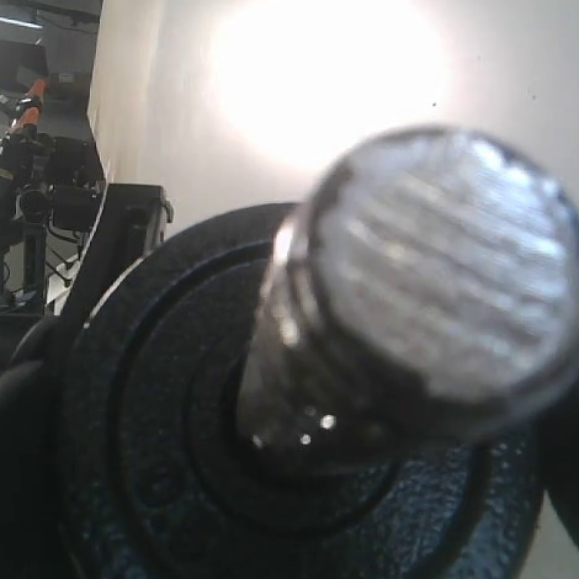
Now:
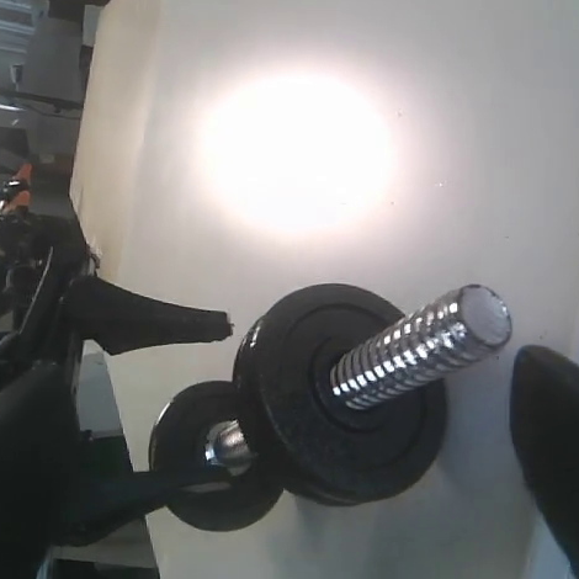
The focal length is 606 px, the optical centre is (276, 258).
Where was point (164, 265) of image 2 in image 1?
[177, 193]
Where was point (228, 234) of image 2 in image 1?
[258, 152]
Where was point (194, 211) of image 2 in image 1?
[214, 124]
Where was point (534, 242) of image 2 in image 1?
out of view
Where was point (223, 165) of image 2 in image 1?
[254, 60]
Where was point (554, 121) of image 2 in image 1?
out of view
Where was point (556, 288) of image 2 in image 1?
out of view
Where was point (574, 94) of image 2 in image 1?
out of view
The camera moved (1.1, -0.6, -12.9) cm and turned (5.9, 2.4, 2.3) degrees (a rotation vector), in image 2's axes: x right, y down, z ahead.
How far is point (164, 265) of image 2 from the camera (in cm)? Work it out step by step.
Match in image 1: (177, 193)
Lens distortion: small
Corrected for the turn = (177, 193) rotated by (-5.9, -2.4, -2.3) degrees = (150, 260)
Disparity in x = 150 - 164 = -14 px
Pixels from centre = 150 - 276 = -126 px
Depth = (focal length × move right - pixels from centre × move ahead) / disparity = (606 × 1.1 - (-126) × (-12.9)) / (-14) = (666.6 - 1625.4) / (-14) = -958.8 / (-14) = 68.5 cm
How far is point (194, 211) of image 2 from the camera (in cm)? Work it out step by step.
Match in image 1: (214, 124)
Lens distortion: small
Corrected for the turn = (214, 124) rotated by (-5.9, -2.4, -2.3) degrees = (185, 191)
Disparity in y = 191 - 211 = -20 px
Pixels from centre = 191 - 258 = -67 px
Depth = (focal length × move down - pixels from centre × move ahead) / disparity = (606 × (-0.6) - (-67) × (-12.9)) / (-20) = (-363.6 - 864.3) / (-20) = -1227.9 / (-20) = 61.4 cm
